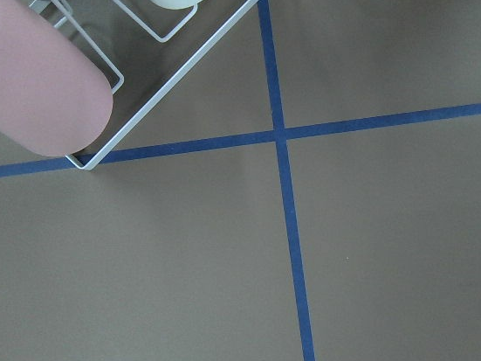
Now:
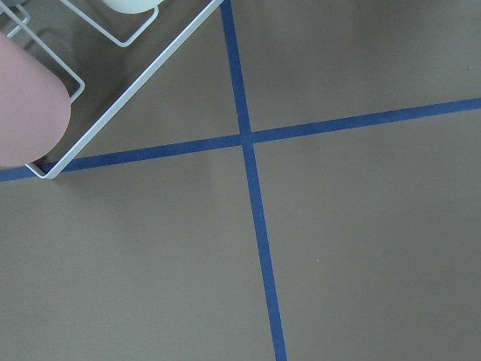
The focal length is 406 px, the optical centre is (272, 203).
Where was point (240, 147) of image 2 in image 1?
[273, 143]
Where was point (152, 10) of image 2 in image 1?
[192, 6]
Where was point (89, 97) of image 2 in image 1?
[127, 91]
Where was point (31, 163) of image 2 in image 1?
[71, 155]
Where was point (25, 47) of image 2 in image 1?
[70, 38]
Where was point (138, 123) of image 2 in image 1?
[174, 118]
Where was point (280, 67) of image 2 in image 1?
[315, 65]
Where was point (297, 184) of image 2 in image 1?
[329, 182]
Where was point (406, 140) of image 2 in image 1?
[440, 140]
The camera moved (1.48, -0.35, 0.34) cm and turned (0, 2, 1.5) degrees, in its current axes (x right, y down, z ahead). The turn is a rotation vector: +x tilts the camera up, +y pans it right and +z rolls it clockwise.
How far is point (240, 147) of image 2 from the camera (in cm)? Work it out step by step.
Match in image 1: (273, 143)
Lens distortion: small
Corrected for the turn = (273, 143) rotated by (0, -2, -1.5) degrees = (257, 143)
Parallax in x = 257 − 240 = 17 px
Pixels from centre = 257 − 272 = -15 px
Depth = (focal length × move right − pixels from centre × move ahead) ÷ parallax = (406 × 1.48 − (-15) × 0.34) ÷ 17 = (600.88 − (-5.1)) ÷ 17 = 605.98 ÷ 17 = 35.6 cm
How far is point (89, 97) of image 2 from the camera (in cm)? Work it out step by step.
Match in image 1: (127, 91)
Lens distortion: small
Corrected for the turn = (127, 91) rotated by (0, -2, -1.5) degrees = (108, 94)
Parallax in x = 108 − 89 = 19 px
Pixels from centre = 108 − 272 = -164 px
Depth = (focal length × move right − pixels from centre × move ahead) ÷ parallax = (406 × 1.48 − (-164) × 0.34) ÷ 19 = (600.88 − (-55.76)) ÷ 19 = 656.64 ÷ 19 = 34.6 cm
